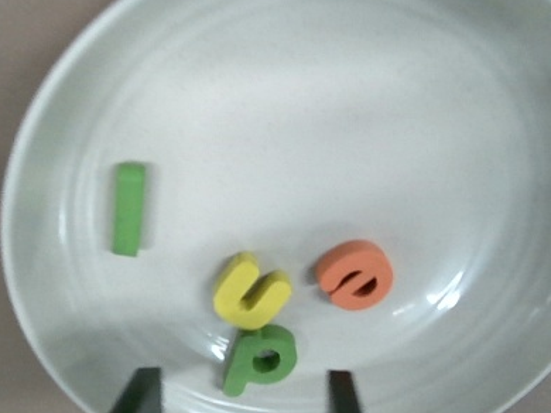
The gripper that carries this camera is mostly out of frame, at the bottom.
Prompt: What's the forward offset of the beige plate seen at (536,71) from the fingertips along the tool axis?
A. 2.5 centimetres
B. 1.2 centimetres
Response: B.

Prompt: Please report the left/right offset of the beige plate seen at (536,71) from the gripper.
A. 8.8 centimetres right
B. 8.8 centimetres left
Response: A.

